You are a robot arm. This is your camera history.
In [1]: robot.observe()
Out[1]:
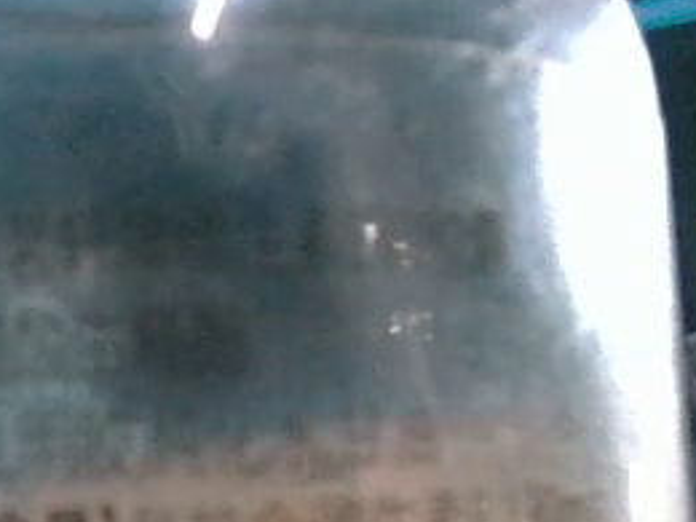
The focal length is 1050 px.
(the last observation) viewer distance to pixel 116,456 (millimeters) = 45
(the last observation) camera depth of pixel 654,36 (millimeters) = 644
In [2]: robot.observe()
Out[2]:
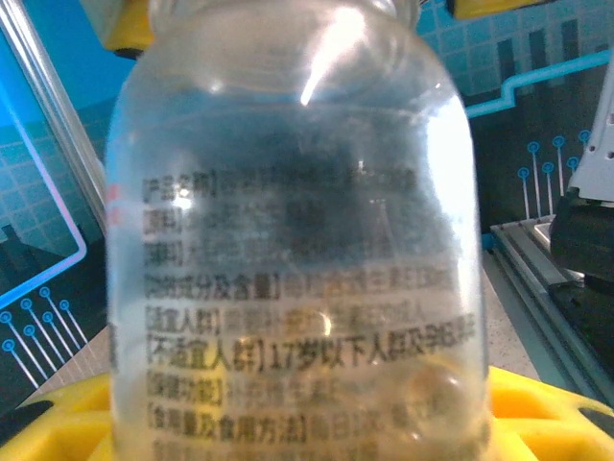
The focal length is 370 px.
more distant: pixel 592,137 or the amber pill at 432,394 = pixel 592,137
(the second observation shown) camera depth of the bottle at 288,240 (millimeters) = 48
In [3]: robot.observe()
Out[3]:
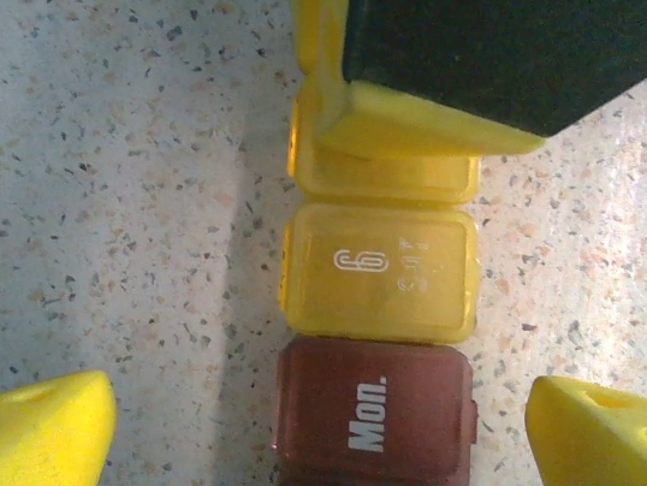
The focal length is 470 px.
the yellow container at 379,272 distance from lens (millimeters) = 99
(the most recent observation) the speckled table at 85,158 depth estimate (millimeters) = 126
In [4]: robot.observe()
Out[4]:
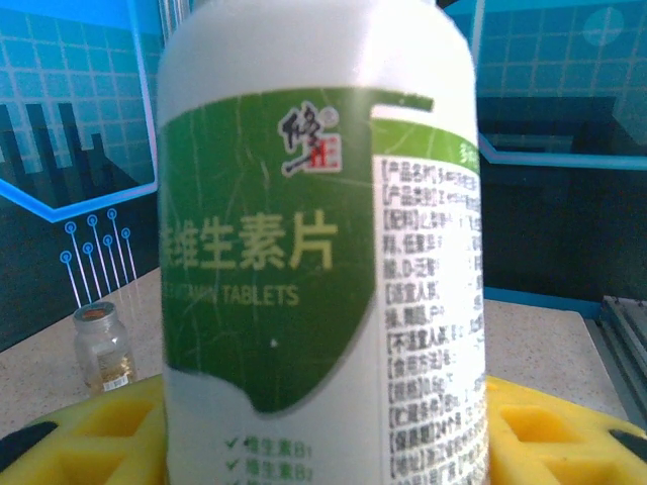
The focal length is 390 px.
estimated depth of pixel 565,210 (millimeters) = 580
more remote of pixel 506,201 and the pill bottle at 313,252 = pixel 506,201
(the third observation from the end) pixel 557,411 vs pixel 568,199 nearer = pixel 557,411
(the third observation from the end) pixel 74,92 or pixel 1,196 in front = pixel 1,196
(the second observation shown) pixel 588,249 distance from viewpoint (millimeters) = 309
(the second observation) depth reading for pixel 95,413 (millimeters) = 56
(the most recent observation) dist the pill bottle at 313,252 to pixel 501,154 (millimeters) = 619
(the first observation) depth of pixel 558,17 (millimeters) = 60
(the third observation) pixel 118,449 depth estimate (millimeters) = 120
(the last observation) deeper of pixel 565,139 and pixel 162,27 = pixel 162,27
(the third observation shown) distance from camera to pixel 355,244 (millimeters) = 100
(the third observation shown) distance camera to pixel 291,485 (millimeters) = 97
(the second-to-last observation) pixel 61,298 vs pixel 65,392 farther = pixel 61,298
